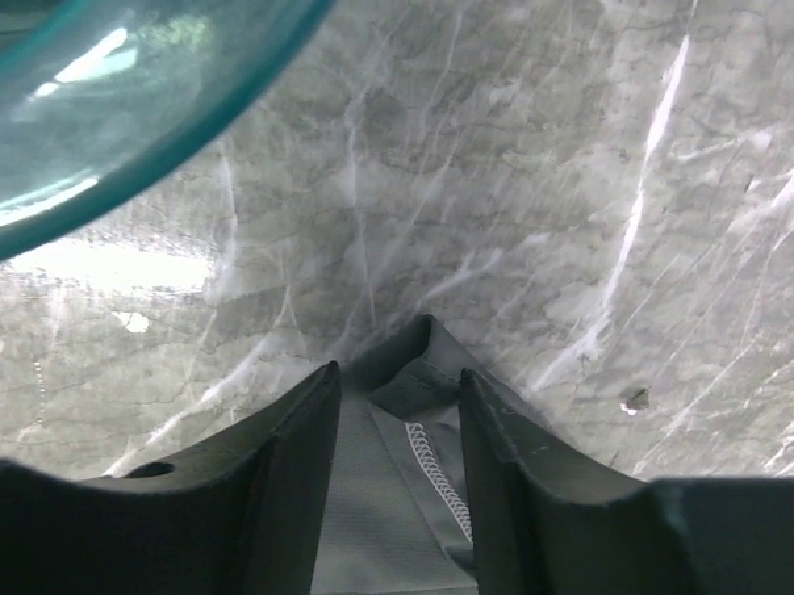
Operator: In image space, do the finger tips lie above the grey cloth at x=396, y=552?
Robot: Yes.
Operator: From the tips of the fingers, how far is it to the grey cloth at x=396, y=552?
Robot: 0.091 meters.
